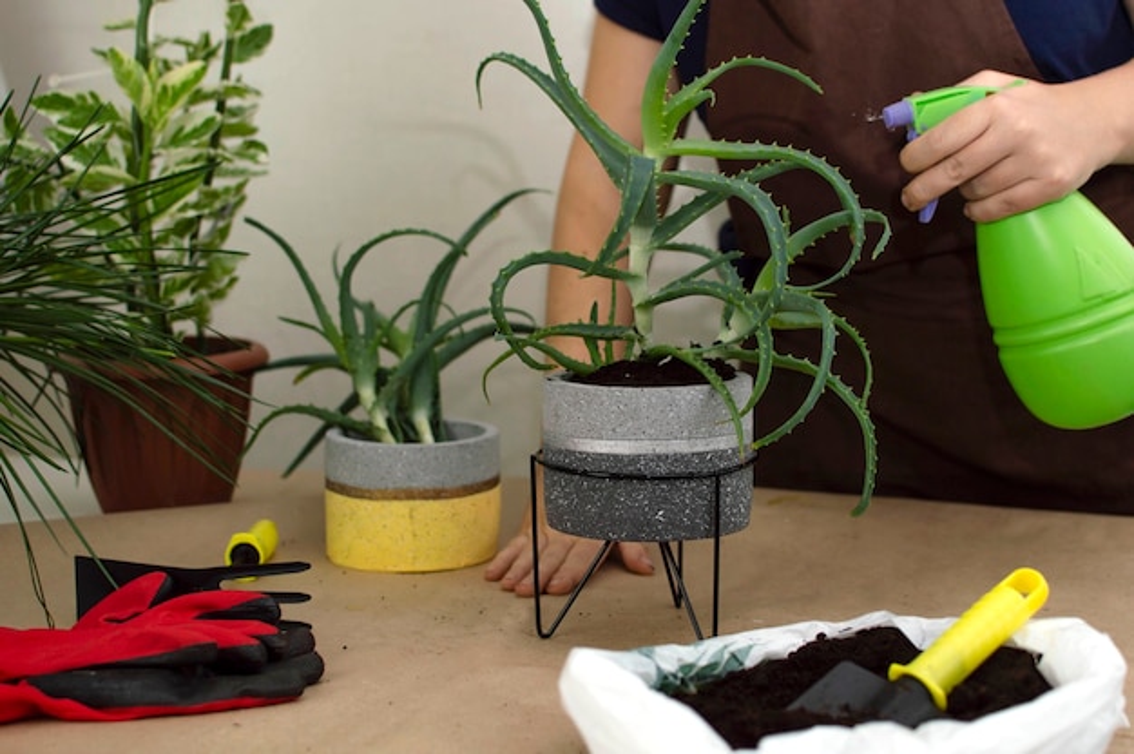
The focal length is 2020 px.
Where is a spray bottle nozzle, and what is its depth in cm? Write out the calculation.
Pixel: (930, 116)
Opposite edges: (917, 218), (946, 87)
Size in pixels = √((946 - 917)² + (218 - 87)²) = 134 px
Physical size ≈ 9.5 cm
Depth = focal length · physical size / size in pixels = 2020 · 9.5 / 134 = 143.2 cm
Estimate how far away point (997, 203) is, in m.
1.460
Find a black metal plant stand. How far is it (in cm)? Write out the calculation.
Pixel: (665, 546)
Opposite edges: (531, 546), (720, 546)
Size in pixels = 720 - 531 = 189 px
Physical size ≈ 13.1 cm
Depth = focal length · physical size / size in pixels = 2020 · 13.1 / 189 = 140.0 cm
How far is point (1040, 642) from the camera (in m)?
1.186
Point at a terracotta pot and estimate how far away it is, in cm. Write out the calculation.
Pixel: (156, 454)
Opposite edges: (89, 473), (267, 359)
Size in pixels = √((267 - 89)² + (473 - 359)²) = 211 px
Physical size ≈ 18.4 cm
Depth = focal length · physical size / size in pixels = 2020 · 18.4 / 211 = 176.2 cm
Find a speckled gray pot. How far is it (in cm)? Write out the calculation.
Pixel: (642, 455)
Opposite edges: (544, 452), (750, 472)
Size in pixels = √((750 - 544)² + (472 - 452)²) = 207 px
Physical size ≈ 13.6 cm
Depth = focal length · physical size / size in pixels = 2020 · 13.6 / 207 = 132.7 cm
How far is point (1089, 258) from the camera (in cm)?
143.3
